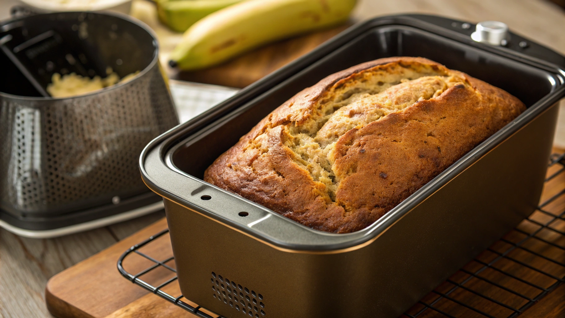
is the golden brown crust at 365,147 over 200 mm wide no
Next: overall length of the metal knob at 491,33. 24 mm
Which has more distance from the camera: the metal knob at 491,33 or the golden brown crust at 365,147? the metal knob
